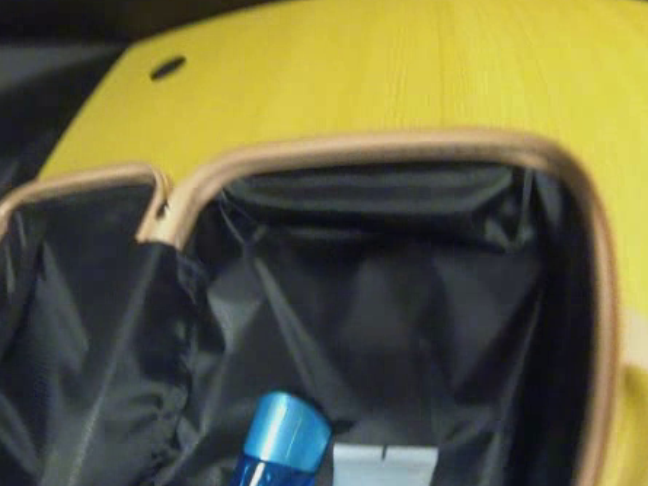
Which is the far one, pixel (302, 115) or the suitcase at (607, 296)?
Pixel (302, 115) lies farther out.
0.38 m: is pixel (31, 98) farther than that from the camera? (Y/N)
Y
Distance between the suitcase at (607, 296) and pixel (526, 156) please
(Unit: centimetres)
The distance is about 9.8 cm.
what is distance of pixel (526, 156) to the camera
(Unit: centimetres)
Looks like 24.5 cm.
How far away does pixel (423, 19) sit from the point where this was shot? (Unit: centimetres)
It's roughly 45.1 cm from the lens.
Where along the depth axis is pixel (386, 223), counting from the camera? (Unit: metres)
It's roughly 0.301 m from the lens.
